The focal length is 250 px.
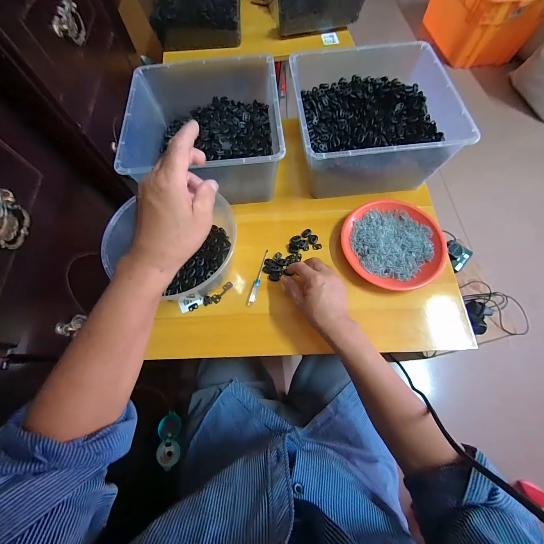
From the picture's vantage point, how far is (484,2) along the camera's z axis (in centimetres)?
123.7

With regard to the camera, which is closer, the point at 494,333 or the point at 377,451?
the point at 377,451

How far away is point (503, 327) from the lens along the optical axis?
69.7cm

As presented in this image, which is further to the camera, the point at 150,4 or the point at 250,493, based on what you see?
the point at 150,4

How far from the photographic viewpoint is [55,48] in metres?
0.378

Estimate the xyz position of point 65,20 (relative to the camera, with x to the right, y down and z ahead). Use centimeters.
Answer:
(-32.7, -39.9, 39.6)

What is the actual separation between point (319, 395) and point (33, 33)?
0.740 metres

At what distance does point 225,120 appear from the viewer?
1.898 ft

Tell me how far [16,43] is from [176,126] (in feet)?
1.096

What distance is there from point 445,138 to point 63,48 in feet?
2.233

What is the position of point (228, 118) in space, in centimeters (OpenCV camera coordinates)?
(-10.0, -35.5, 57.9)

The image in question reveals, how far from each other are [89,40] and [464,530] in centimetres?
86.9

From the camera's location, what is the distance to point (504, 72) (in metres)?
1.531

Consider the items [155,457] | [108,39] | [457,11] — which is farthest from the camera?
[457,11]

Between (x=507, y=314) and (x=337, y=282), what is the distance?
0.644 m

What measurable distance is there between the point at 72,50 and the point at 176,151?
14.83 inches

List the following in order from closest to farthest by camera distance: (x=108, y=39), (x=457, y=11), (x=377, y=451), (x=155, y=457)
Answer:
(x=377, y=451), (x=108, y=39), (x=155, y=457), (x=457, y=11)

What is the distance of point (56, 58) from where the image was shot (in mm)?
378

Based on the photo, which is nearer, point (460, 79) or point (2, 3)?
point (2, 3)

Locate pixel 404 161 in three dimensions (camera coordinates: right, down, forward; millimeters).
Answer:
(256, -214, 483)

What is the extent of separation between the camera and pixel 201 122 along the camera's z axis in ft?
1.968

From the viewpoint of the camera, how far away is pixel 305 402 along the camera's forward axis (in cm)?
51.6

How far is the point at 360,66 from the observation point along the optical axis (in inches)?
22.32
